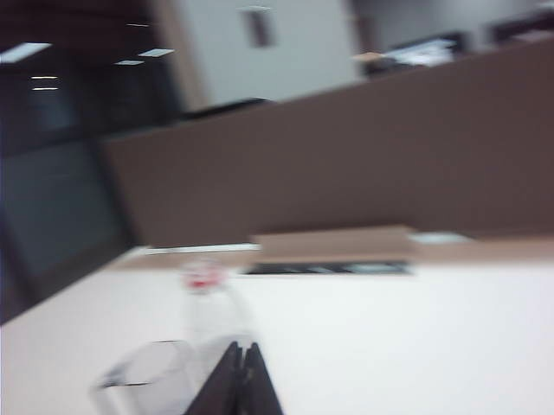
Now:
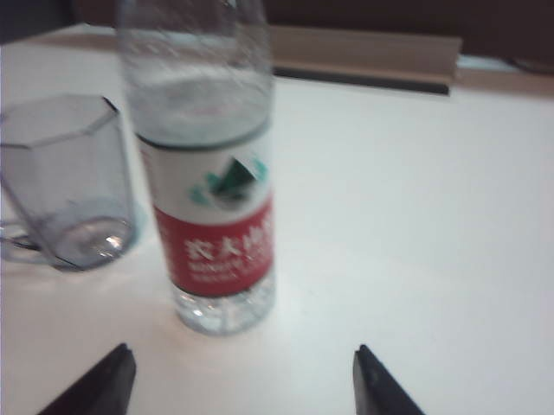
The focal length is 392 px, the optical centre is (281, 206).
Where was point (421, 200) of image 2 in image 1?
[385, 369]
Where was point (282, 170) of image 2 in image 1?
[292, 358]
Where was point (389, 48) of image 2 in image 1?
[366, 240]
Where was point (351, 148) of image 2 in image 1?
[340, 332]
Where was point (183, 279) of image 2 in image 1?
out of view
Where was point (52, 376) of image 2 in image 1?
out of view
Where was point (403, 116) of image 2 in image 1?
[378, 297]
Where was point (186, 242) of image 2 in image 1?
out of view
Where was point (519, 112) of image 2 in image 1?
[462, 281]
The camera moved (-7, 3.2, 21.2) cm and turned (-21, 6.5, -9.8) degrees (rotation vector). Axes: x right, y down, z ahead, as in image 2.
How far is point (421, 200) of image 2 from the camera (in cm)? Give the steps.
In image 1: (385, 369)
Lens distortion: small
Corrected for the turn = (385, 369) rotated by (21, -6.5, 9.8) degrees = (317, 226)
Disparity in x = 317 − 421 = -104 px
Pixels from centre = 317 − 281 = 36 px
Depth = (focal length × move right − pixels from centre × move ahead) ÷ disparity = (392 × (-7) − 36 × 21.2) ÷ (-104) = (-2744 − 763.2) ÷ (-104) = -3507.2 ÷ (-104) = 33.7 cm
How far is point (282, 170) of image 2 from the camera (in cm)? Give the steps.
In image 1: (292, 358)
Lens distortion: small
Corrected for the turn = (292, 358) rotated by (21, -6.5, 9.8) degrees = (235, 204)
Disparity in x = 235 − 282 = -47 px
Pixels from centre = 235 − 281 = -46 px
Depth = (focal length × move right − pixels from centre × move ahead) ÷ disparity = (392 × (-7) − (-46) × 21.2) ÷ (-47) = (-2744 − (-975.2)) ÷ (-47) = -1768.8 ÷ (-47) = 37.6 cm
